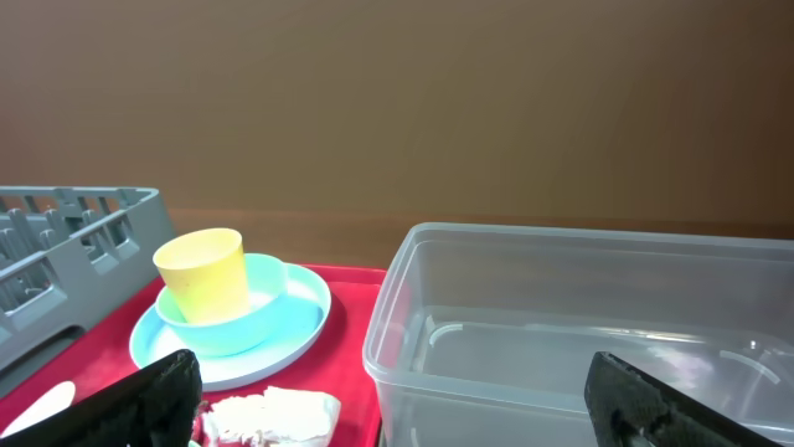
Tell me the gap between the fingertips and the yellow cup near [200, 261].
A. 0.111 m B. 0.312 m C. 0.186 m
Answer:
B
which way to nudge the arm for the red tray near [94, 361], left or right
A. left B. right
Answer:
A
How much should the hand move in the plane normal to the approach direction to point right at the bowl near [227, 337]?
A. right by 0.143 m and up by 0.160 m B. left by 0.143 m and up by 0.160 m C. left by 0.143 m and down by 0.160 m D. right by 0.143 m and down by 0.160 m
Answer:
C
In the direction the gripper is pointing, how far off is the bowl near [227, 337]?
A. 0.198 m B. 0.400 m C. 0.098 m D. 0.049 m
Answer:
A
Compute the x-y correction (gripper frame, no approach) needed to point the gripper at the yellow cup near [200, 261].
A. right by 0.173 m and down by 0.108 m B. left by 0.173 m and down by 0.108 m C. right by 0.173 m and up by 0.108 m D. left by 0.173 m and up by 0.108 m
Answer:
B
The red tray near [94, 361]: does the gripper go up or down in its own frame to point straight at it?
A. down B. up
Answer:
A
